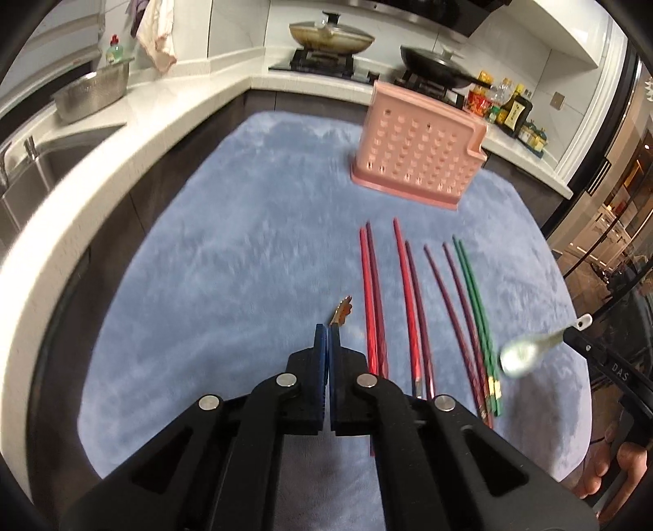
1. how much farther is the blue mat seen at (x=244, y=244) compared to the gold flower spoon seen at (x=341, y=313)
(Unit: millimetres)
40 millimeters
2. For this image, determine the depth of the pink perforated utensil holder seen at (x=418, y=157). (Unit: millimetres)
303 millimeters
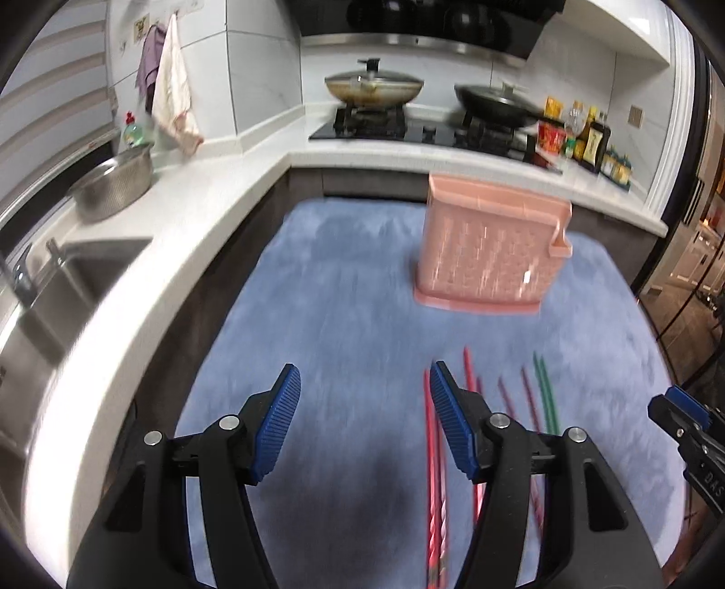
3. how much farther is the surface at (x=393, y=88) compared to the pink slotted utensil holder seen at (x=490, y=253)
(Unit: millimetres)
359 millimeters
4. For this image, determine the depth of the L-shaped white counter seen at (x=190, y=213). (Unit: millimetres)
399 millimeters
